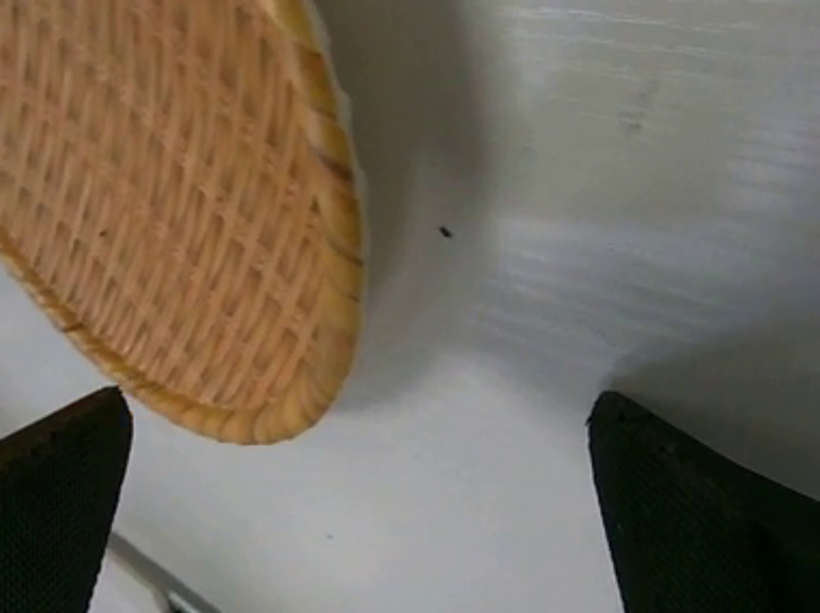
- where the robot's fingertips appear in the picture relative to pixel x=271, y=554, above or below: above
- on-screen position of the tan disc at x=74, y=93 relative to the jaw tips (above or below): above
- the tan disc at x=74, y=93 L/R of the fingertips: left
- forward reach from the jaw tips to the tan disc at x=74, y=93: 0.07 metres
